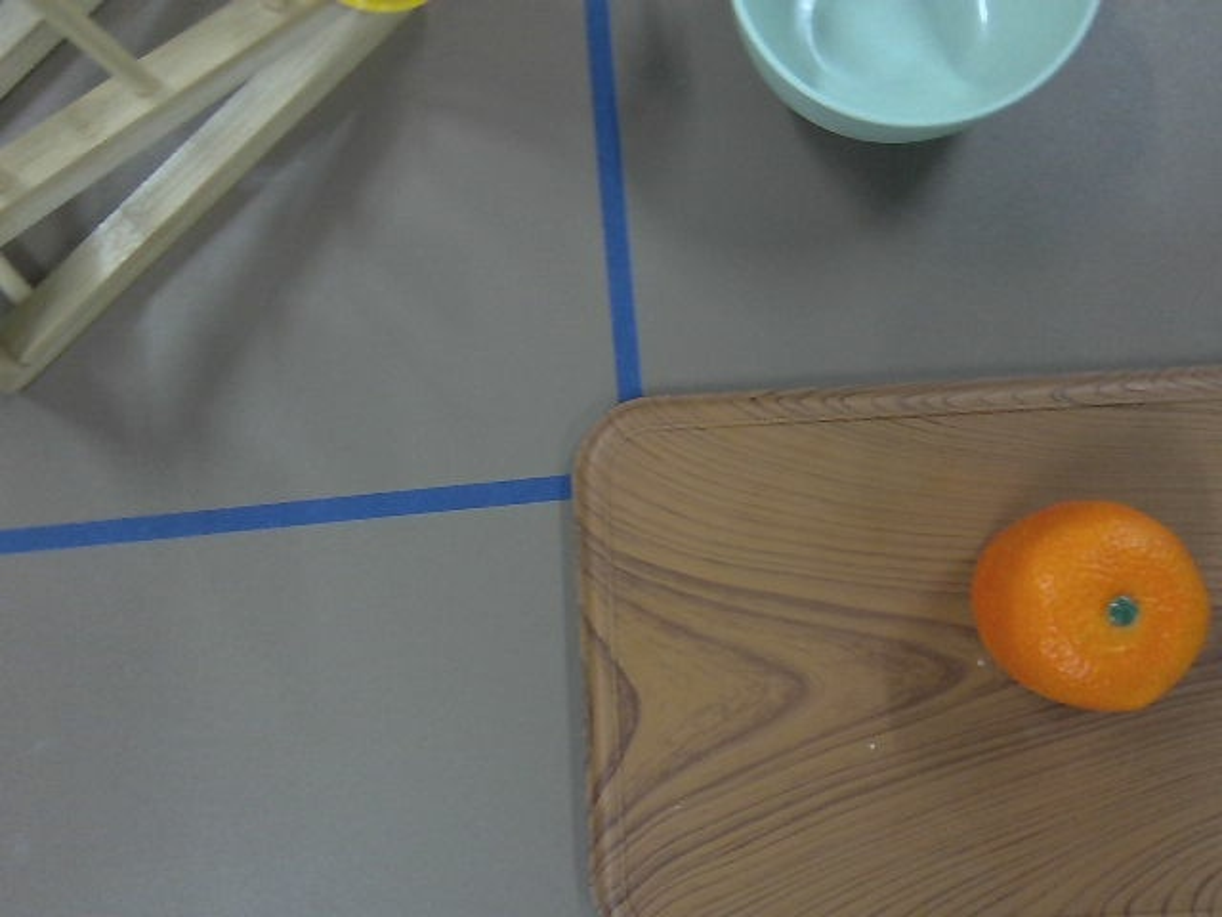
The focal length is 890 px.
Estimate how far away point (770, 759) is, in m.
0.332
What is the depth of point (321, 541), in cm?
35.7
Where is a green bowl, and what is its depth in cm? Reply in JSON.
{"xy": [888, 71], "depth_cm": 35.7}
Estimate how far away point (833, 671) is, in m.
0.334
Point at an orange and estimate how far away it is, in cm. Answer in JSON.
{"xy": [1089, 591], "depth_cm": 28.6}
